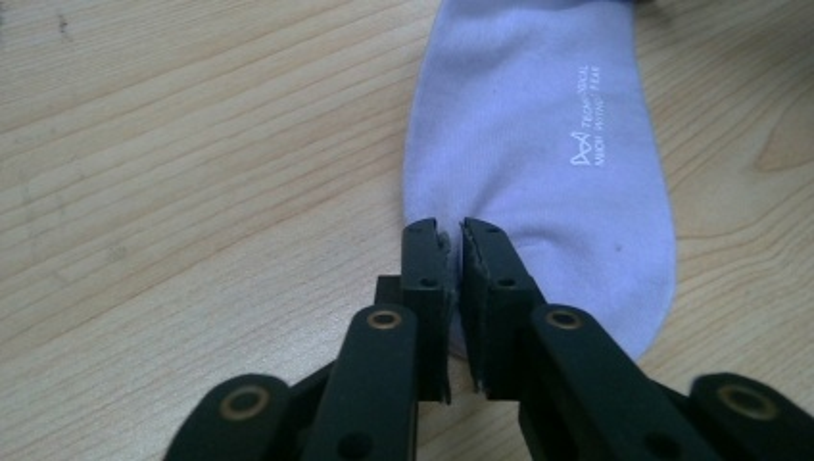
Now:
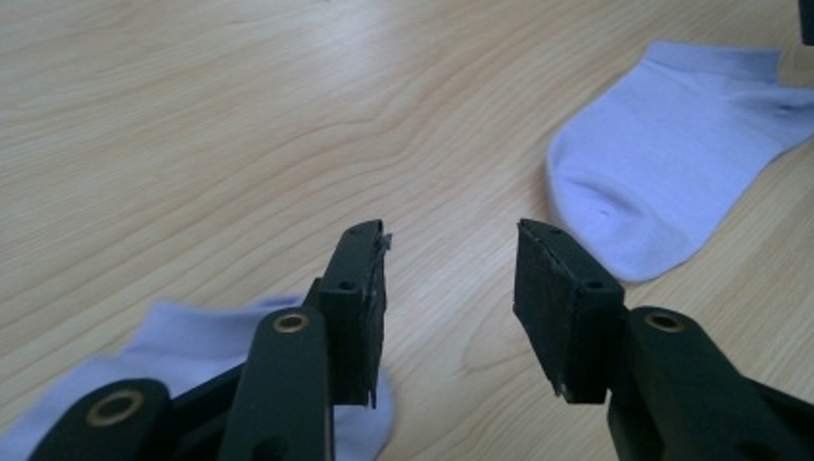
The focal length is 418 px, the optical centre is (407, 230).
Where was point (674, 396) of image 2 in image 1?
on the gripper
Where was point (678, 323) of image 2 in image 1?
on the gripper
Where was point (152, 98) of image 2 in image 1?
out of view
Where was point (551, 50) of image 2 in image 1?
out of view
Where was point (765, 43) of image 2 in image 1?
out of view
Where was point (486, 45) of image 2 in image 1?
out of view
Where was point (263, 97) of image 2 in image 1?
out of view
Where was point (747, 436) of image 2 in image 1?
on the gripper
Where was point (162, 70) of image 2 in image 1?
out of view
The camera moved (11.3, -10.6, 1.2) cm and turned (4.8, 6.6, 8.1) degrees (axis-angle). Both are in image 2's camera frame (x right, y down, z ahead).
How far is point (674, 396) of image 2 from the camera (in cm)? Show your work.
In image 1: it moves with the camera, so can't triangulate
Depth ≈ 5.3 cm
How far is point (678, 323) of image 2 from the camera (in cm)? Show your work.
In image 1: it moves with the camera, so can't triangulate
Depth ≈ 6.8 cm
